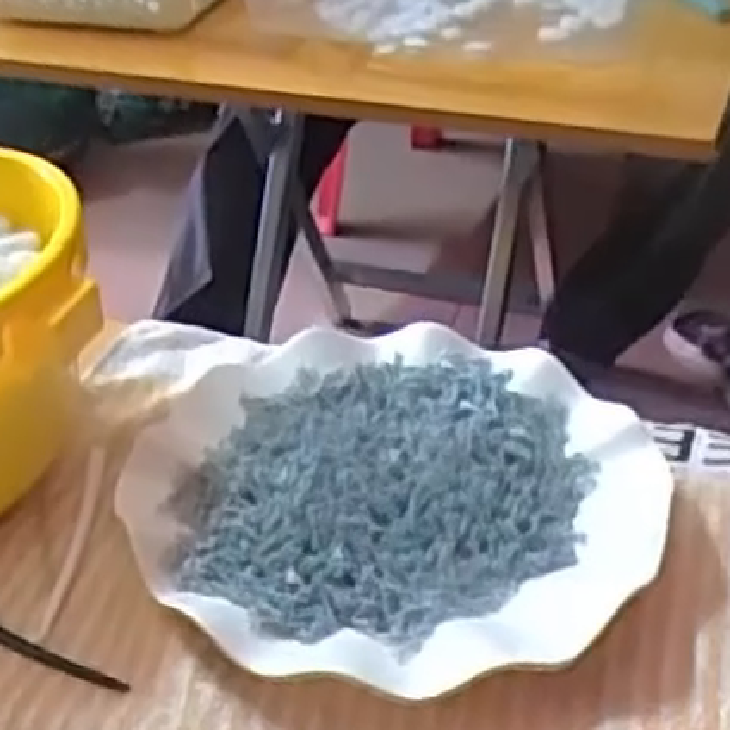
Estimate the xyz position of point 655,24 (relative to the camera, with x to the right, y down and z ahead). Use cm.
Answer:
(21.3, -25.0, 92.2)

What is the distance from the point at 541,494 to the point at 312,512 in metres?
0.082

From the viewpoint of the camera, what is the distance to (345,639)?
399 millimetres

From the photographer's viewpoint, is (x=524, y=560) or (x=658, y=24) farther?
(x=658, y=24)

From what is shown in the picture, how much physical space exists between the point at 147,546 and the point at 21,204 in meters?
0.159

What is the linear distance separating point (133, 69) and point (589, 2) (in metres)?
0.349

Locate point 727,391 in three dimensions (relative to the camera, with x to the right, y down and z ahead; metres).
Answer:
(0.400, 0.028, 1.425)

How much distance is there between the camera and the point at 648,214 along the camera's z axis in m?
1.693

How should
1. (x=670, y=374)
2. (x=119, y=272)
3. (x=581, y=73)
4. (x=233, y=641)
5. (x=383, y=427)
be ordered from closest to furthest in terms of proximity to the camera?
(x=233, y=641) < (x=383, y=427) < (x=581, y=73) < (x=670, y=374) < (x=119, y=272)

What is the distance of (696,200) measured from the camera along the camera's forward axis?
1758 millimetres

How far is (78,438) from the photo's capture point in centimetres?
50.1

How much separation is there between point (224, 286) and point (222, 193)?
149 millimetres

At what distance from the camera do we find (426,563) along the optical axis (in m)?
0.433

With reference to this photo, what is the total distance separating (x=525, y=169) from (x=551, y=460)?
1.150 meters

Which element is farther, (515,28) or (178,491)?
(515,28)

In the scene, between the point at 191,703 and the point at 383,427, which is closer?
the point at 191,703

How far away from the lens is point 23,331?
1.336 ft

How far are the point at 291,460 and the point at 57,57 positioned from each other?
52.6 cm

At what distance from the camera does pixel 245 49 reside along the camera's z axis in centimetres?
85.6

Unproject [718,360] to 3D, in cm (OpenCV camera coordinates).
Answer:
(39.1, -0.6, 142.5)

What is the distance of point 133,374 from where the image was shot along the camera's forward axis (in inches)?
21.18

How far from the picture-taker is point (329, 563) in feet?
1.397

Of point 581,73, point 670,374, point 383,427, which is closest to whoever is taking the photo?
point 383,427
